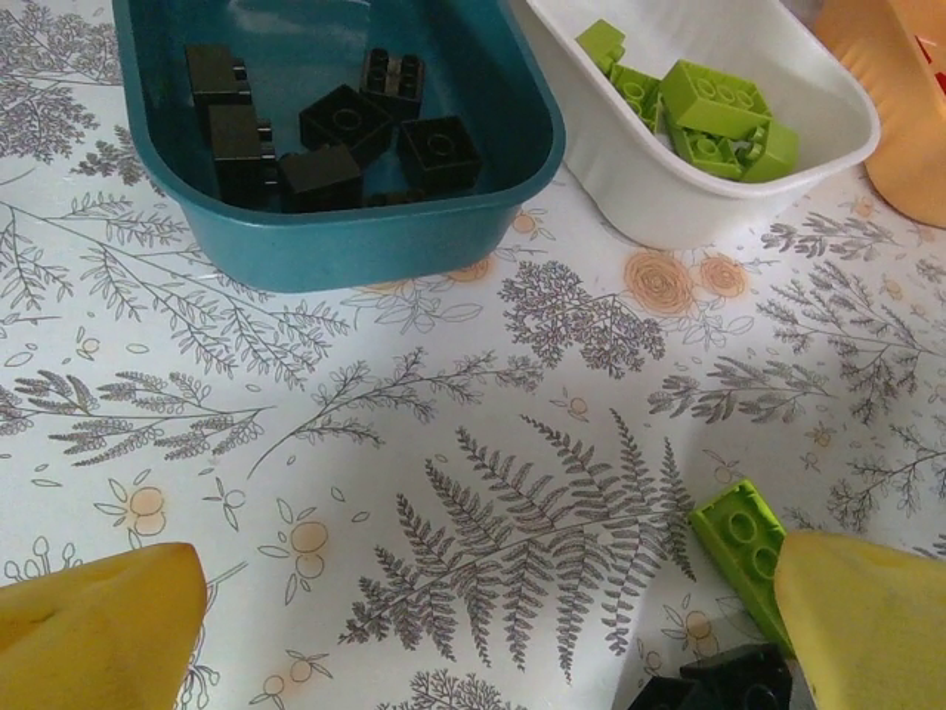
Next target the lime green lego at pixel x=770, y=156: what gripper-frame move gets the fingertips there (mm)? Number only. Use signs: + is right and up and forward.
[162, 33, 269]

how to center the jaws on the white tub at pixel x=665, y=203? left or right, up or down, how much
(Unit: mm) Number only. Use signs: + is right and up.
[87, 18]

What's the remaining forward stroke to the white tub at pixel x=665, y=203 (mm)? Number only.
208

